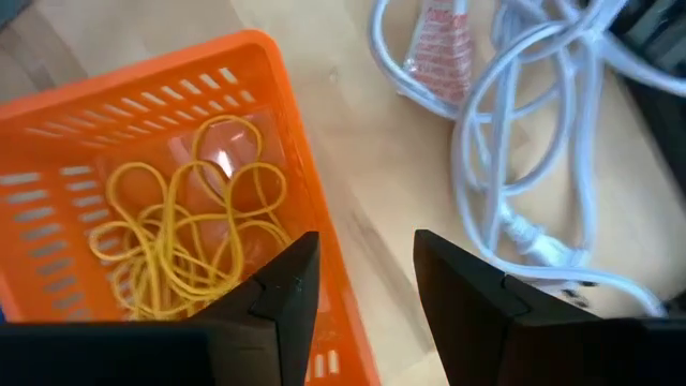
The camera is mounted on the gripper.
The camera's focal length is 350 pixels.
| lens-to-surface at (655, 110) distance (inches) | 6 |
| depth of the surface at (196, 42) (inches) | 6 |
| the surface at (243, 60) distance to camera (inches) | 4 |
